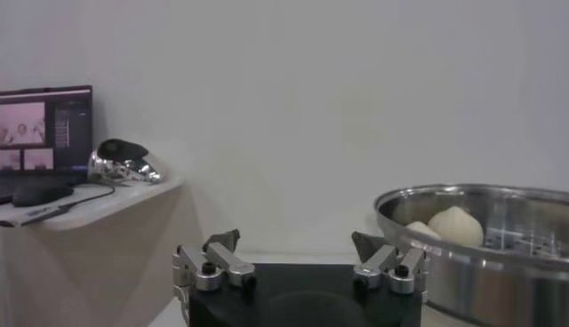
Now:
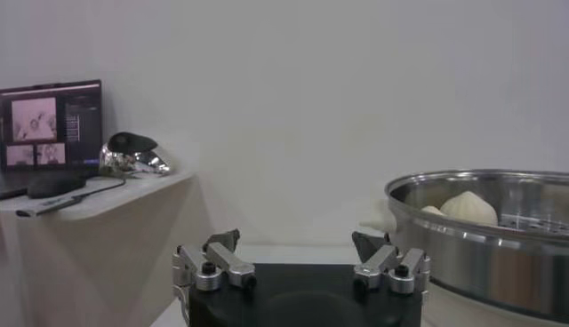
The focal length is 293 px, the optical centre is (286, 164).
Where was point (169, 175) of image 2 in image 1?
[159, 183]
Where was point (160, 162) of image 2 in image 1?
[150, 169]
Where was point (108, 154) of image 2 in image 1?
[98, 160]
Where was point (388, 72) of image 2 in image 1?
[380, 84]
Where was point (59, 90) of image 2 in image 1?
[48, 94]
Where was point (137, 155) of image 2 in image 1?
[127, 162]
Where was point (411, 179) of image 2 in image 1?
[399, 193]
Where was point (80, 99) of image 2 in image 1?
[70, 105]
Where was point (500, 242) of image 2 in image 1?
[484, 263]
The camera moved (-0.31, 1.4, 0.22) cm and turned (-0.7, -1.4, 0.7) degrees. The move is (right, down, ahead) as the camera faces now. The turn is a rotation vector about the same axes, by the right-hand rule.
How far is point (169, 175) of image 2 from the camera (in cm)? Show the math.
In image 1: (159, 183)
Lens distortion: small
With the camera's turn undone = (159, 183) rotated by (0.7, 1.4, -0.7) degrees = (168, 181)
Shift in y = 181 − 175 = 6 px, too small to triangulate
Estimated depth ≈ 72.9 cm
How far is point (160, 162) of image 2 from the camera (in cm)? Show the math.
In image 1: (150, 169)
Lens distortion: small
With the camera's turn undone = (150, 169) rotated by (0.7, 1.4, -0.7) degrees = (159, 167)
Shift in y = 167 − 162 = 5 px, too small to triangulate
Estimated depth ≈ 72.9 cm
